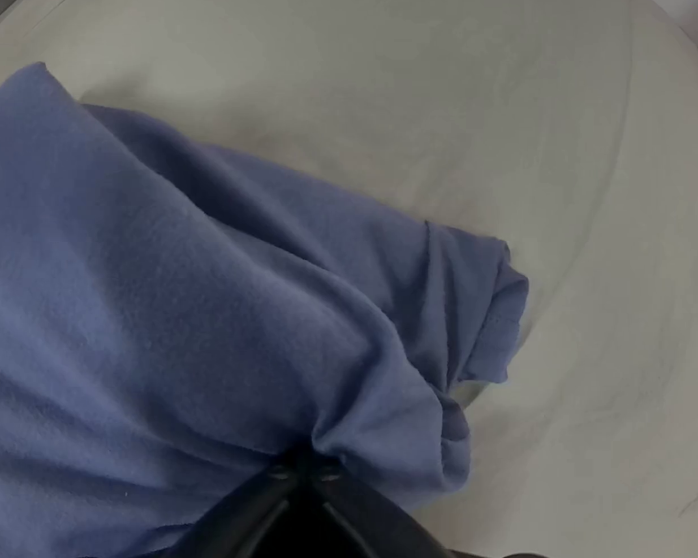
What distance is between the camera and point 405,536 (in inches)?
2.19

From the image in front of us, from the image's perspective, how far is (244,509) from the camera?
0.06 m

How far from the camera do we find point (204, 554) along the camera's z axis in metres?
0.04

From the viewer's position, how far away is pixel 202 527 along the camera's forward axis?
54 mm

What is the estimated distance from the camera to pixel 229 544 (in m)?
0.05

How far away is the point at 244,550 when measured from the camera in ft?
0.16

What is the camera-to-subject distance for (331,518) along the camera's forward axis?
0.07 meters

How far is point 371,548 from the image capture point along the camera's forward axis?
0.05 metres

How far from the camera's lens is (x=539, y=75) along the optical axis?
0.17 metres
